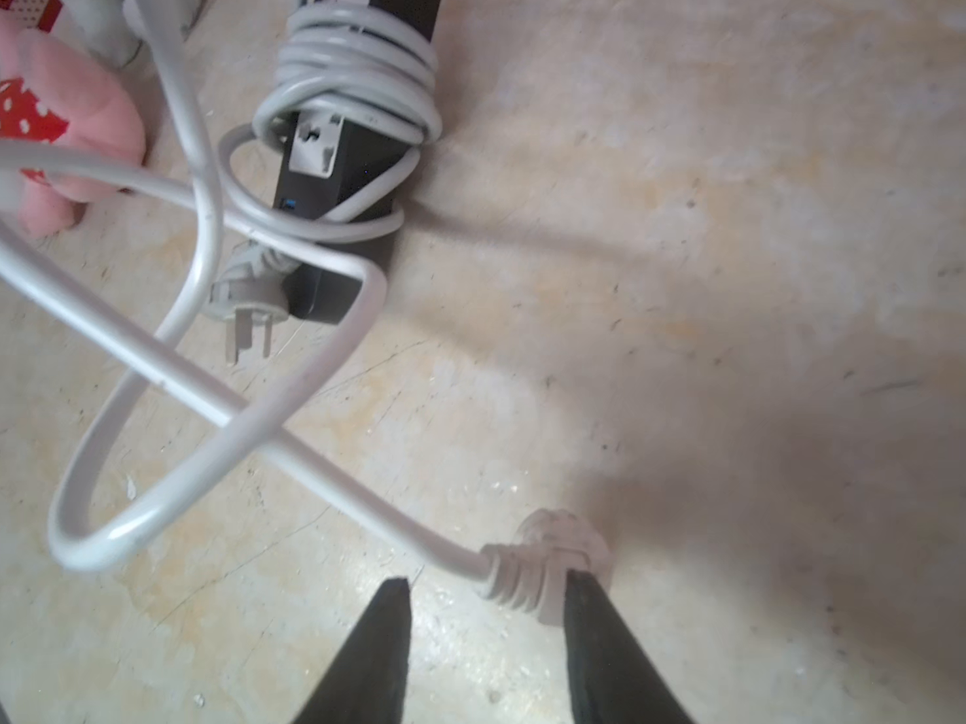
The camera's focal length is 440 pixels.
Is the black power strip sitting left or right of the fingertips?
Hmm, left.
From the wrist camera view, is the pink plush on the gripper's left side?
yes
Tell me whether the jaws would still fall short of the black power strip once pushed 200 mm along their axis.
no
